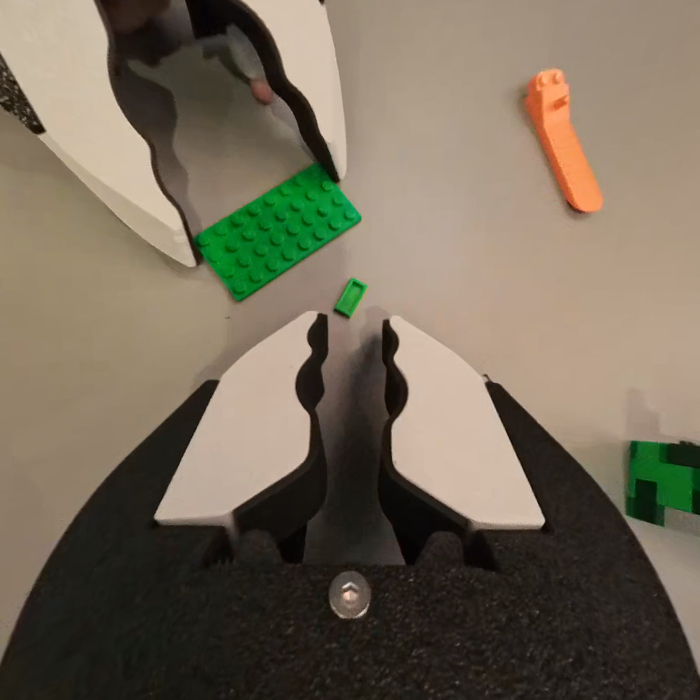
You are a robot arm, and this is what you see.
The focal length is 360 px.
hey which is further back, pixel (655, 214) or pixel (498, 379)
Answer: pixel (655, 214)
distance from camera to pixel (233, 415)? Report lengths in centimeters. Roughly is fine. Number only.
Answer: 8
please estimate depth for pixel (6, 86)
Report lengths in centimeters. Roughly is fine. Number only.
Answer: 9
